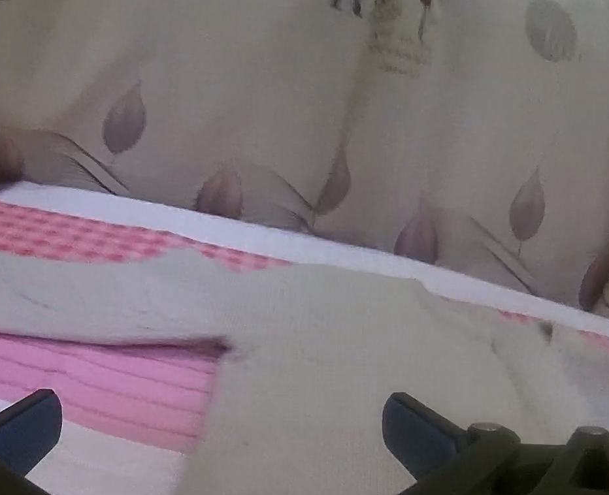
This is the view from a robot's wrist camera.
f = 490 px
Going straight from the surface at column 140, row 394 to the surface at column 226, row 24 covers 0.46 metres.
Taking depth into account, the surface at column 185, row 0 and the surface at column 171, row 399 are 0.49 metres apart.
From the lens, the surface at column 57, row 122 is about 0.56 metres away.
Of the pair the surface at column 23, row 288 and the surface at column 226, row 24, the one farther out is the surface at column 226, row 24.
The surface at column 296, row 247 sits 0.56 metres from the camera.
